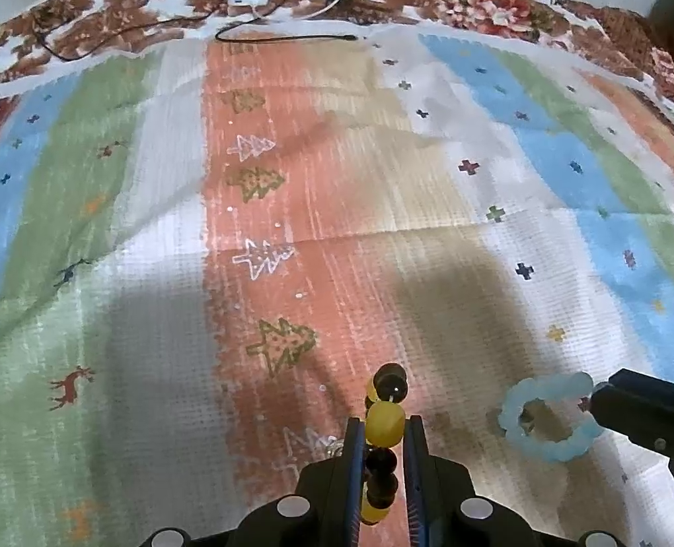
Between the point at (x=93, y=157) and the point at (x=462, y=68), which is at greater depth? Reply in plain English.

The point at (x=462, y=68) is deeper.

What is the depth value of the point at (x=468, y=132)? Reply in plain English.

Somewhere near 39.4cm.

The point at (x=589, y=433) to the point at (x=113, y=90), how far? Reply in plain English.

That's roughly 58.4cm.

